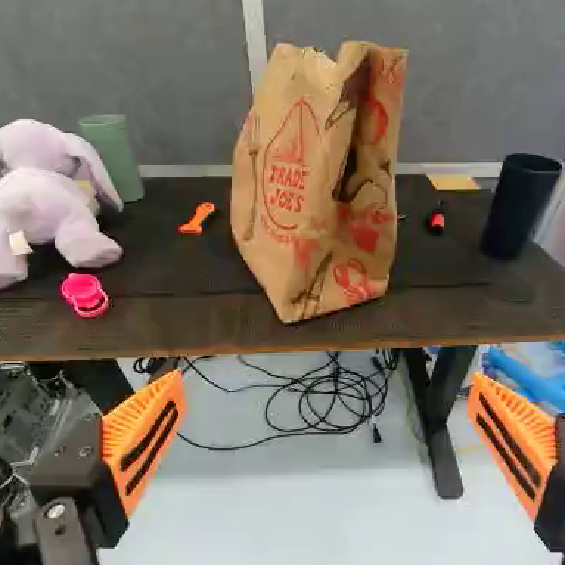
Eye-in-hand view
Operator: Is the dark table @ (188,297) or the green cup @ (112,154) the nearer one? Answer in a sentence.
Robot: Looking at the dark table @ (188,297) and the green cup @ (112,154), what sits nearer the lens is the dark table.
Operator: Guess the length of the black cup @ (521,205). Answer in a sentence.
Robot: Based on the photo, the length of the black cup @ (521,205) is estimated at 0.180 m.
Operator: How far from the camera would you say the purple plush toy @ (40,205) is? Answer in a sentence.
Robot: The camera sees the purple plush toy @ (40,205) at a depth of 0.544 m.
